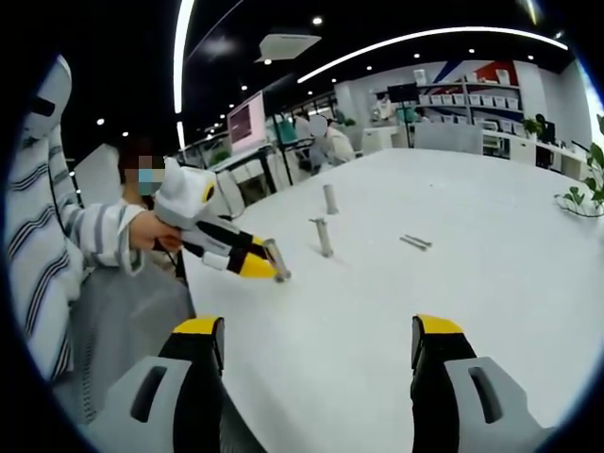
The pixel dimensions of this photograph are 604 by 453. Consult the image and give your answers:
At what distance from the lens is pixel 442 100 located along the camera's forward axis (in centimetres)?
321.8

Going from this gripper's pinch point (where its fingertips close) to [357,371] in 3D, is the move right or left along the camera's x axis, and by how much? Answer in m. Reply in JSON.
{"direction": "right", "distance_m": 0.037}

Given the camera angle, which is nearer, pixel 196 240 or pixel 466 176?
pixel 196 240

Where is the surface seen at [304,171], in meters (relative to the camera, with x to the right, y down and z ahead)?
(-0.100, -0.793, 2.593)

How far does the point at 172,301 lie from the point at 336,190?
0.508m

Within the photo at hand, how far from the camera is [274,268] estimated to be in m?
0.258

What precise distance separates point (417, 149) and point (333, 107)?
206.96 inches

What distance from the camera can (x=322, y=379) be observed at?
0.145m

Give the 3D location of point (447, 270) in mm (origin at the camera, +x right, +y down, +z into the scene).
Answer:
(178, 52, 215)

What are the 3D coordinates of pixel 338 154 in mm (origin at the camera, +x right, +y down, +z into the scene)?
(306, -884, 2188)

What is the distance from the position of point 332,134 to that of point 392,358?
7.699ft

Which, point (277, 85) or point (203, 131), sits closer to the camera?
point (277, 85)

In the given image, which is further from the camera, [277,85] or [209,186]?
[277,85]

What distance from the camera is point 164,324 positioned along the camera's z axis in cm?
20.0

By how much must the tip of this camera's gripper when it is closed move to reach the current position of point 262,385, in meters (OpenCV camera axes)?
(-0.052, 0.089, 0.022)

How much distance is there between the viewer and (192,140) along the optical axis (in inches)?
169.98

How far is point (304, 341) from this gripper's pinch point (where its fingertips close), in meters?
0.085

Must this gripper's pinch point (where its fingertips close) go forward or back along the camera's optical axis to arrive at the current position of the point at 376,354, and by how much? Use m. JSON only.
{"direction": "forward", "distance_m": 0.030}

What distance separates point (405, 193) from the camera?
45.3 centimetres

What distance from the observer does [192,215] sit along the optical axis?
0.201m

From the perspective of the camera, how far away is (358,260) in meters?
0.287

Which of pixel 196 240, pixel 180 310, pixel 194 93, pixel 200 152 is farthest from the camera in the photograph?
pixel 200 152

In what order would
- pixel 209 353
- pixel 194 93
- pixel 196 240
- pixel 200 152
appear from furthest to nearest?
pixel 200 152
pixel 194 93
pixel 196 240
pixel 209 353

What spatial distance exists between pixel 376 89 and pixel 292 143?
14.295 ft

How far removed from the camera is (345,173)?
29.38 inches

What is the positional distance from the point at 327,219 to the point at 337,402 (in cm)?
35.2

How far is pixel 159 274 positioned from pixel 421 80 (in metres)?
5.641
